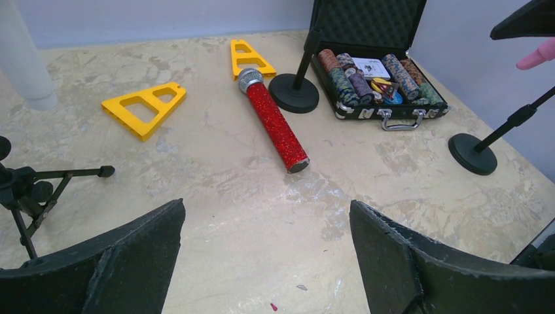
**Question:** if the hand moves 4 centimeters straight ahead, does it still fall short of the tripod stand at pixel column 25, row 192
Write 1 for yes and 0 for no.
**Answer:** 1

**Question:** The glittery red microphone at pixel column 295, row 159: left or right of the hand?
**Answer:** right

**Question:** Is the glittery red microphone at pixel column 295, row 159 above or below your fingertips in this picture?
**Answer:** above

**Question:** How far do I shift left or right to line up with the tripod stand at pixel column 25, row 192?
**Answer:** left: 24.7 centimeters

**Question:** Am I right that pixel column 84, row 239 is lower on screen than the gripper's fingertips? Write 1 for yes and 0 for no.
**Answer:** 1

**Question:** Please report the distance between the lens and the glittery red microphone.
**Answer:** about 45.0 centimeters

